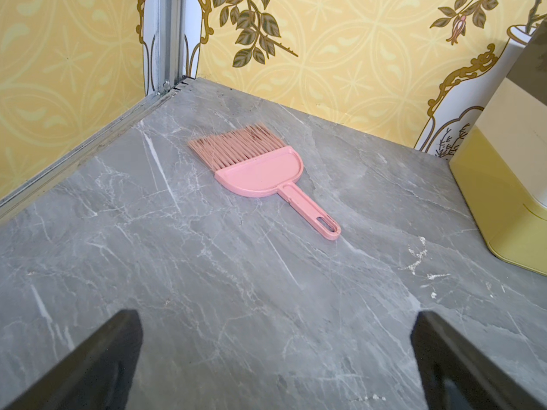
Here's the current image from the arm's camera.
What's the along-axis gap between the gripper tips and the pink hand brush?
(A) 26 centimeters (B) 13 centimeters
(A)
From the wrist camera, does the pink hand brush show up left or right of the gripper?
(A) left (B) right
(A)
